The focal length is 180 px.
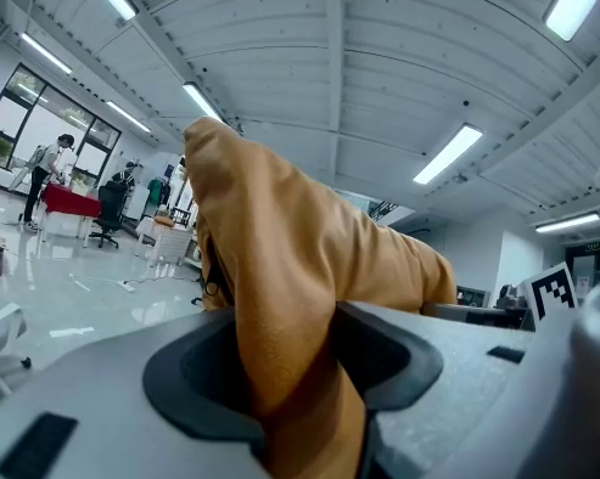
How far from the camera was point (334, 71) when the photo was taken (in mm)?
1183

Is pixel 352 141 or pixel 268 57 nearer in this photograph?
pixel 268 57

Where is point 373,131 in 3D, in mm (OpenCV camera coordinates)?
(986, -1404, 2089)

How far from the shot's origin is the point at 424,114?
58.99 inches

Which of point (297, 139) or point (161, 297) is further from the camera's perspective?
point (297, 139)

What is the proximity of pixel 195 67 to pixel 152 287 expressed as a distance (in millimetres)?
2978

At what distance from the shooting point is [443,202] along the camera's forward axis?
3101 millimetres

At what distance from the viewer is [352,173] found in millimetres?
3492

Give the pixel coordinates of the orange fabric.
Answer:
[297,310]

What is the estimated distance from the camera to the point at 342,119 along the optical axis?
204.4cm

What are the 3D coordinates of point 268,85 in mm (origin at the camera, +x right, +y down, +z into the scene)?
(-372, -1847, 1736)

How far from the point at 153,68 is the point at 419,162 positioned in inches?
165.44

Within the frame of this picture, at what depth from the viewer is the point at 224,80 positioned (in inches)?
68.21

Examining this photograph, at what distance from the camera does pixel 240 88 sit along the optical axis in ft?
6.05

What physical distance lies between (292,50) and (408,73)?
1098 mm

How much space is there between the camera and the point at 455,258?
3542mm

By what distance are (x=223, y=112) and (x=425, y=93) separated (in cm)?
289.7

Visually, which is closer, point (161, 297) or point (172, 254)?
point (161, 297)
